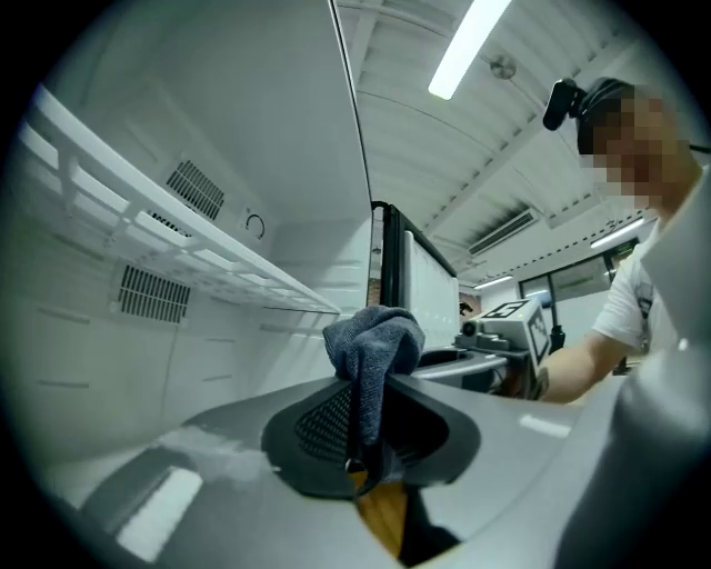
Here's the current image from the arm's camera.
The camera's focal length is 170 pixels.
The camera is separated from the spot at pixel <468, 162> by 60 inches.
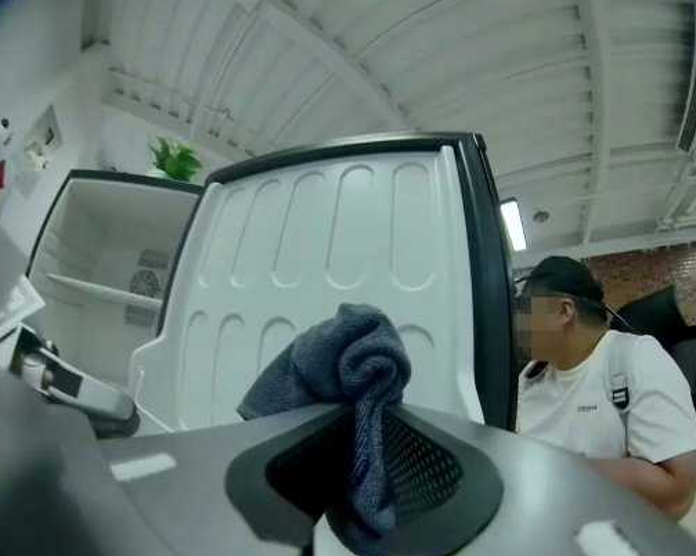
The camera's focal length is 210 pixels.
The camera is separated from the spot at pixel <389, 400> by 4 inches.
